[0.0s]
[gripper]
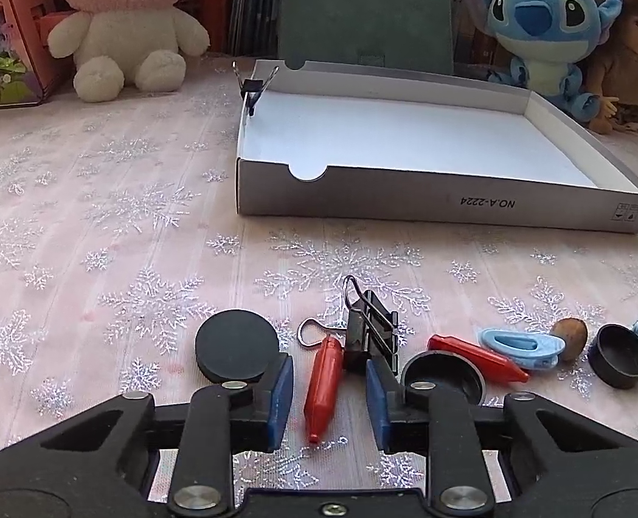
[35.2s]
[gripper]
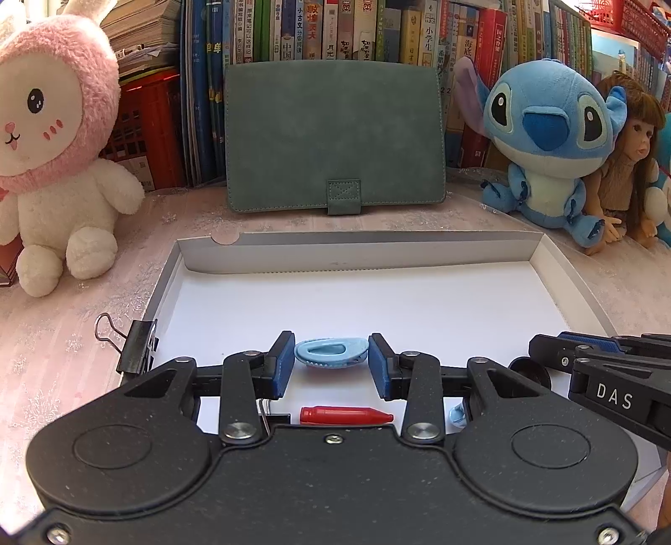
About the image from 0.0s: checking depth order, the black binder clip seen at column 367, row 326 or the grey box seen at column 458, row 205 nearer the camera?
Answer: The black binder clip
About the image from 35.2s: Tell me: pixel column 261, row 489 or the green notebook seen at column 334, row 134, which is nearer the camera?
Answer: Pixel column 261, row 489
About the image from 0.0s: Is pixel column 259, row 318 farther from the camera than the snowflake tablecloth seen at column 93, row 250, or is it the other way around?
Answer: The snowflake tablecloth seen at column 93, row 250
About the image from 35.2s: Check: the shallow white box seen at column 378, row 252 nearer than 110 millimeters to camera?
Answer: No
